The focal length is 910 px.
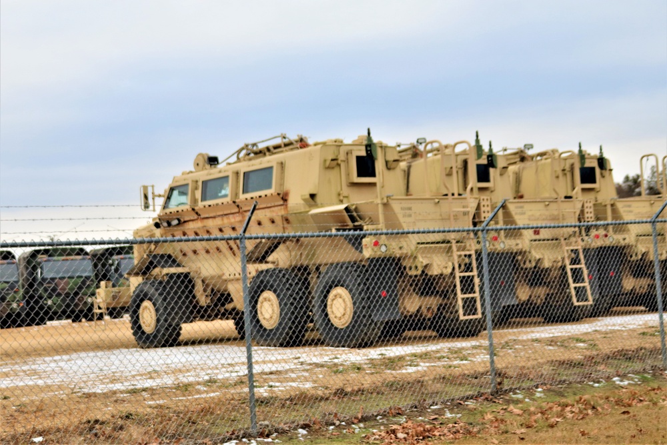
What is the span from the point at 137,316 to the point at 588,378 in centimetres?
931

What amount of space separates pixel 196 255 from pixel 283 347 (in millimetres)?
3190

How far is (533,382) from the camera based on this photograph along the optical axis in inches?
369

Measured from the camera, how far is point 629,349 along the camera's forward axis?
11547mm

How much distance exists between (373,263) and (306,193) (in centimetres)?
179

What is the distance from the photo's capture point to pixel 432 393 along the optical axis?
9008mm

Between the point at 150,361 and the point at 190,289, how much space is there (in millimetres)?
3027

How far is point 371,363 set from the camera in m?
11.6

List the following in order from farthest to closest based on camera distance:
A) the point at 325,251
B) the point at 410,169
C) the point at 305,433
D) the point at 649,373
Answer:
1. the point at 410,169
2. the point at 325,251
3. the point at 649,373
4. the point at 305,433

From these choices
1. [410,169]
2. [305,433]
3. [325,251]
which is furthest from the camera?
[410,169]

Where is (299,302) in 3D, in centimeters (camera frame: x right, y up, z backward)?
(-52, -125, -1413)

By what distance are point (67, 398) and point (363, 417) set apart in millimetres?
3647

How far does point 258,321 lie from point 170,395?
5.24 metres

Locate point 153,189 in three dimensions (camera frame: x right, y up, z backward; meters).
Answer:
(-3.56, 0.66, -17.89)

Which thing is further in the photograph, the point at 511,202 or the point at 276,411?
the point at 511,202

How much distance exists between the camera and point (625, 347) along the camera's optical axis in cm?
1190

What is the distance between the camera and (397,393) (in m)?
9.09

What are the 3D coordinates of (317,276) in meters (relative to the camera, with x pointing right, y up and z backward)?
(-0.26, -0.85, -14.36)

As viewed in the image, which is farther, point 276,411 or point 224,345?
point 224,345

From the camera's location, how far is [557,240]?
621 inches

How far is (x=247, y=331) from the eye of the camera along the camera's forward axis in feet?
24.3

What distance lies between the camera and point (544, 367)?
411 inches

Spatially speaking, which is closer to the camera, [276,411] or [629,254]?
[276,411]
